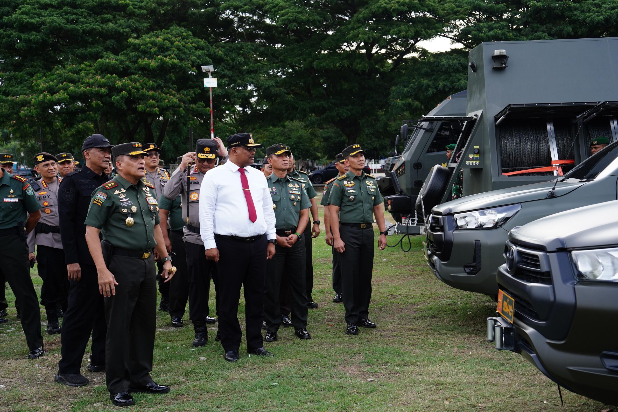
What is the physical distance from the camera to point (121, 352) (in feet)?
14.9

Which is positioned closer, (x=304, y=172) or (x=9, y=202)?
(x=9, y=202)

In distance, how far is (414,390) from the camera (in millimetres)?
4535

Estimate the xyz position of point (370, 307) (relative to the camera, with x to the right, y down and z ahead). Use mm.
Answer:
(780, 1298, 7598)

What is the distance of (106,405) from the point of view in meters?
4.48

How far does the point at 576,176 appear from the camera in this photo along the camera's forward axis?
554cm

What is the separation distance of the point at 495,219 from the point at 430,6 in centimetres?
2518

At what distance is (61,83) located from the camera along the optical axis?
24.5 m

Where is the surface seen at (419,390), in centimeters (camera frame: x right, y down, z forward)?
(84, 140, 453)

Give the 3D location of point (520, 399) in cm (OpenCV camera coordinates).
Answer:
(152, 139, 428)

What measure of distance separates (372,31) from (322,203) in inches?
935

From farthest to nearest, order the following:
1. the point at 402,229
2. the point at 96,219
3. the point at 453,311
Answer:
the point at 402,229, the point at 453,311, the point at 96,219

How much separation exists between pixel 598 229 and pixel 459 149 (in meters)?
6.36

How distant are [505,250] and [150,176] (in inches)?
208

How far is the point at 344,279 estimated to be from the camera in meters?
6.50

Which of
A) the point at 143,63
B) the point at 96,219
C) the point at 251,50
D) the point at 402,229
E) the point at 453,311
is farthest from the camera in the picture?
the point at 251,50

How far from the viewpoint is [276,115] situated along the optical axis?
31625 mm

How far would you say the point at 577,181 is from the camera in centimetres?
531

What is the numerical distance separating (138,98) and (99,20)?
4455 mm

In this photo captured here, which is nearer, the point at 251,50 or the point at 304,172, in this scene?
the point at 304,172

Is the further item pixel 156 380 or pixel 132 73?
pixel 132 73

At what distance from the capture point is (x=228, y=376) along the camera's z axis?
5.07 m

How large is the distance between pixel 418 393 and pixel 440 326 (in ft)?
6.98
